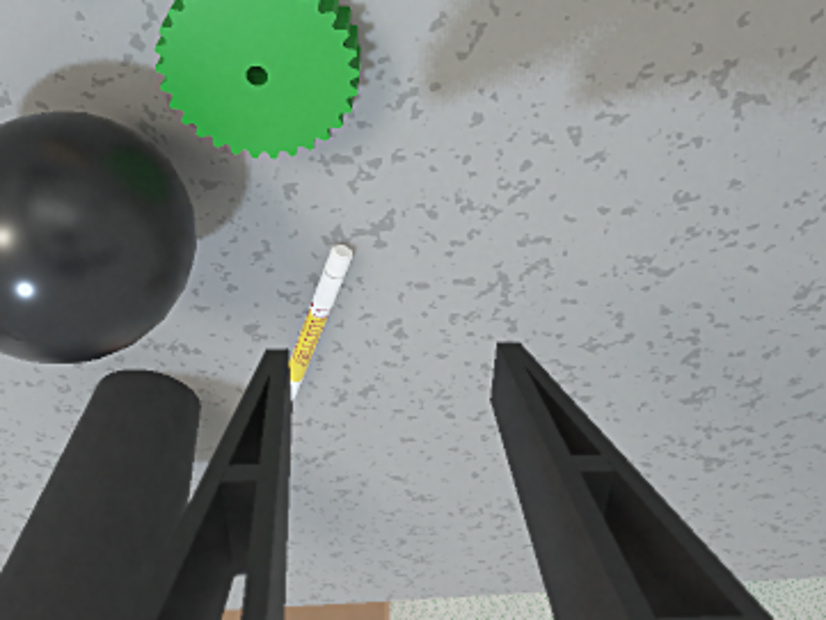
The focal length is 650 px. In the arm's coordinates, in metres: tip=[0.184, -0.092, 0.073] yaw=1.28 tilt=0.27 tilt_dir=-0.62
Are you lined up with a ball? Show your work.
Ball: pixel (60, 236)
Going straight down, the gripper lands at: (389, 89)
Error right in the image ≈ -0.072 m
Error up in the image ≈ -0.005 m
Image right, in the arm's axes = (cos(yaw), sin(yaw)) = (cos(1.28), sin(1.28)) = (0.287, 0.958)
Image up, in the arm's axes = (-sin(yaw), cos(yaw)) = (-0.958, 0.287)
Move = error right * image right + error up * image up = -0.072 * (0.287, 0.958) + (-0.005) * (-0.958, 0.287) = (-0.016, -0.070) m
Goal = tip + move = (0.184, -0.092) + (-0.016, -0.070) = (0.168, -0.162) m
Length of the move = sqrt((-0.016)^2 + (-0.070)^2) = 0.072 m
Lined up (within 0.02 m)? 0.072 >= 0.02, so no
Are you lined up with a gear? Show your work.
Gear: pixel (268, 37)
Going straight down, the gripper lands at: (389, 89)
Error right in the image ≈ -0.029 m
Error up in the image ≈ 0.021 m
Image right, in the arm's axes = (cos(yaw), sin(yaw)) = (cos(1.28), sin(1.28)) = (0.287, 0.958)
Image up, in the arm's axes = (-sin(yaw), cos(yaw)) = (-0.958, 0.287)
Move = error right * image right + error up * image up = -0.029 * (0.287, 0.958) + 0.021 * (-0.958, 0.287) = (-0.028, -0.022) m
Goal = tip + move = (0.184, -0.092) + (-0.028, -0.022) = (0.156, -0.114) m
Length of the move = sqrt((-0.028)^2 + (-0.022)^2) = 0.036 m
Lined up (within 0.02 m)? 0.036 >= 0.02, so no
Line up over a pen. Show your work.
Pen: pixel (319, 312)
Going straight down, the gripper lands at: (389, 89)
Error right in the image ≈ -0.021 m
Error up in the image ≈ -0.084 m
Image right, in the arm's axes = (cos(yaw), sin(yaw)) = (cos(1.28), sin(1.28)) = (0.287, 0.958)
Image up, in the arm's axes = (-sin(yaw), cos(yaw)) = (-0.958, 0.287)
Move = error right * image right + error up * image up = -0.021 * (0.287, 0.958) + (-0.084) * (-0.958, 0.287) = (0.074, -0.044) m
Goal = tip + move = (0.184, -0.092) + (0.074, -0.044) = (0.258, -0.136) m
Length of the move = sqrt(0.074^2 + (-0.044)^2) = 0.086 m
Already lined up (within 0.02 m)? 0.086 >= 0.02, so no
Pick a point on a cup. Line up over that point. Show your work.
Cup: pixel (101, 513)
Going straight down, the gripper lands at: (389, 89)
Error right in the image ≈ -0.092 m
Error up in the image ≈ -0.129 m
Image right, in the arm's axes = (cos(yaw), sin(yaw)) = (cos(1.28), sin(1.28)) = (0.287, 0.958)
Image up, in the arm's axes = (-sin(yaw), cos(yaw)) = (-0.958, 0.287)
Move = error right * image right + error up * image up = -0.092 * (0.287, 0.958) + (-0.129) * (-0.958, 0.287) = (0.097, -0.125) m
Goal = tip + move = (0.184, -0.092) + (0.097, -0.125) = (0.281, -0.217) m
Length of the move = sqrt(0.097^2 + (-0.125)^2) = 0.158 m
Already lined up (within 0.02 m)? 0.158 >= 0.02, so no
